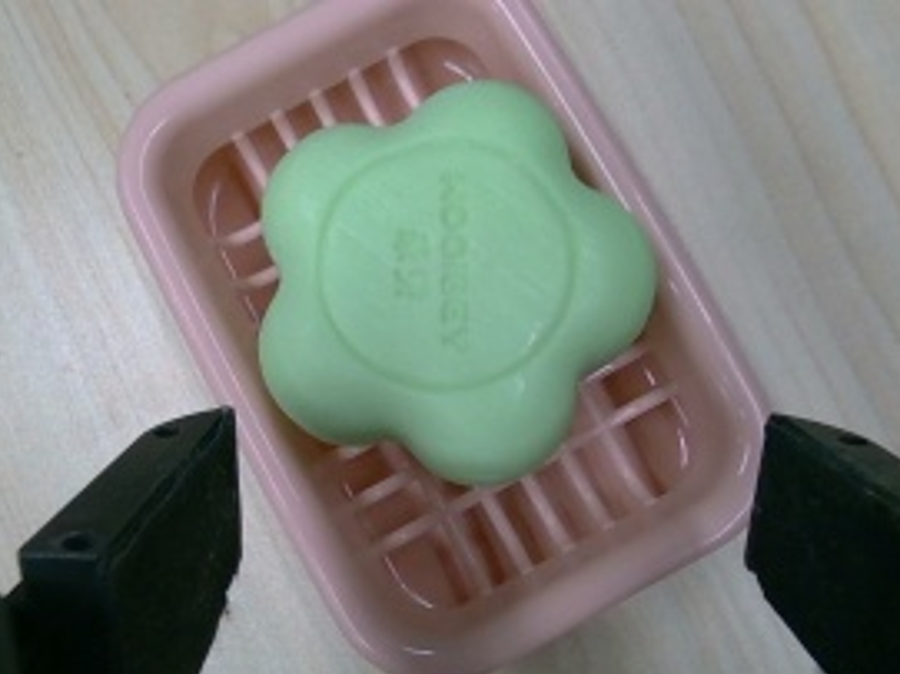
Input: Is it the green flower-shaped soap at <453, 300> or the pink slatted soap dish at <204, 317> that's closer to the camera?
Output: the green flower-shaped soap
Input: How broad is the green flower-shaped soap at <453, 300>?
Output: 0.057 metres
